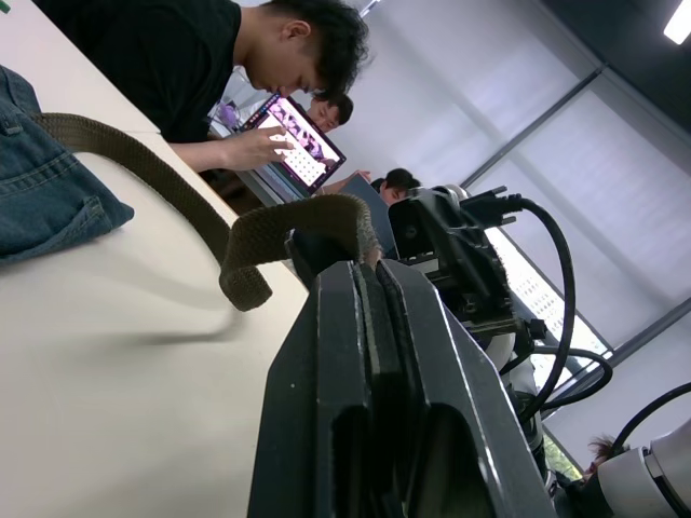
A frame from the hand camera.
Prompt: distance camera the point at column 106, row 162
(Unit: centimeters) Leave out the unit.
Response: 43.0

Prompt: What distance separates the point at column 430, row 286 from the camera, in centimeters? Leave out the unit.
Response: 7.5

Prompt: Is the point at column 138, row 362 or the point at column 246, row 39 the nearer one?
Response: point at column 138, row 362

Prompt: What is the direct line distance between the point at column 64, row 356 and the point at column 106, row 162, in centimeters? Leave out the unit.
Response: 27.6

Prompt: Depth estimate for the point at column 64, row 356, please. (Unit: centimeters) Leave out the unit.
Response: 21.9

